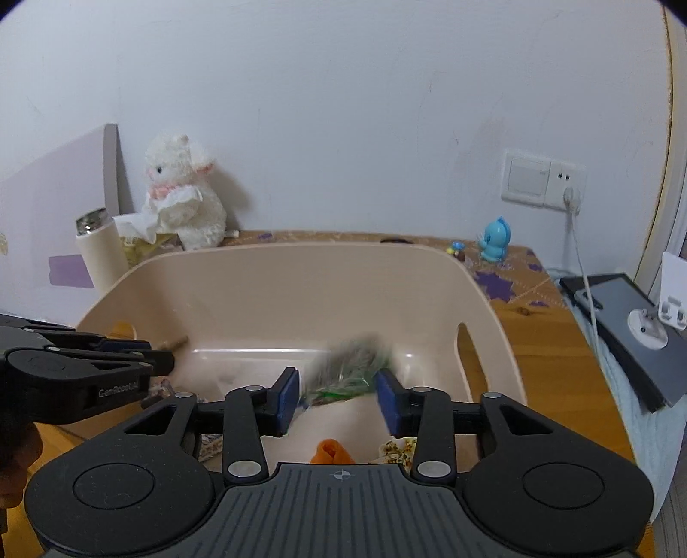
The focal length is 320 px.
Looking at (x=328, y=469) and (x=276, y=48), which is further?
(x=276, y=48)

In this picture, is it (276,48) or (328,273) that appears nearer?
(328,273)

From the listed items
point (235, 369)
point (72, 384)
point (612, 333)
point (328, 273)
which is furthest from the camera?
point (612, 333)

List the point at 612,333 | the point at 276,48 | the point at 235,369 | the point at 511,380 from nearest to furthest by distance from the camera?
the point at 511,380
the point at 235,369
the point at 612,333
the point at 276,48

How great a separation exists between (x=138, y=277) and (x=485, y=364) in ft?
0.972

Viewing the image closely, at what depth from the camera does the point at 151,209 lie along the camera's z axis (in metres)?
0.453

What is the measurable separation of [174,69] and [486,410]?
26.95 inches

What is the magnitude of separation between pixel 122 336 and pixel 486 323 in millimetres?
296

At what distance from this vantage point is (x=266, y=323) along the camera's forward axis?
0.311 m

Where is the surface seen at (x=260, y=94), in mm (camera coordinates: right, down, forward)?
(-138, -353, 452)

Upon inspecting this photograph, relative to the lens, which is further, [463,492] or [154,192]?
[154,192]

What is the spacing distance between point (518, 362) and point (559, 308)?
0.480 feet

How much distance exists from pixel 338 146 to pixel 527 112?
33.2 centimetres

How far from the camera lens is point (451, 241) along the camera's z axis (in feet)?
1.780

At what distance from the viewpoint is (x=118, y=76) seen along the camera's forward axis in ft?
1.397

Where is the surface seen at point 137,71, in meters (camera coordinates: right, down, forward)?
(-0.417, -0.470, 0.423)

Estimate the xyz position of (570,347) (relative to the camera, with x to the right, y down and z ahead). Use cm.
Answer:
(27.5, 5.5, 31.0)

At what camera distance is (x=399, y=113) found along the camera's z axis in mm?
443

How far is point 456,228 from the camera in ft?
1.778

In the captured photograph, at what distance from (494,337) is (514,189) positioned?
0.425 metres

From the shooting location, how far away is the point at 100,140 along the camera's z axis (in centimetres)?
47.5

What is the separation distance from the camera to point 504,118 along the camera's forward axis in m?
0.410

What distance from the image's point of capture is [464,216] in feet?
1.722
